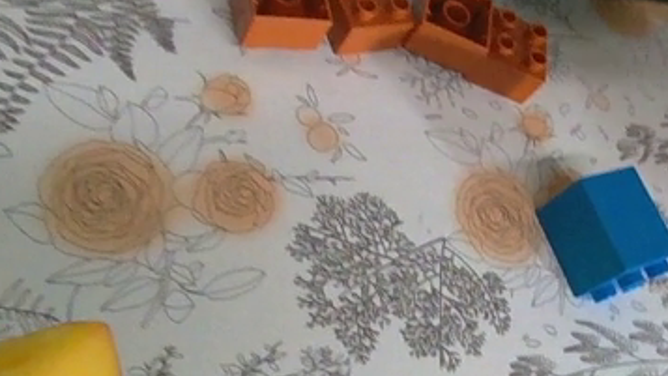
### From the camera's view, does the loose orange bricks sit to the right or to the left of the loose blue brick at column 607, row 231?
left

### Is the loose blue brick at column 607, row 231 less than 30 mm wide from edge to edge? Return a boolean.
false

### If the loose orange bricks were slid to the loose blue brick at column 607, row 231, which way would it move in the image, down or up?
down

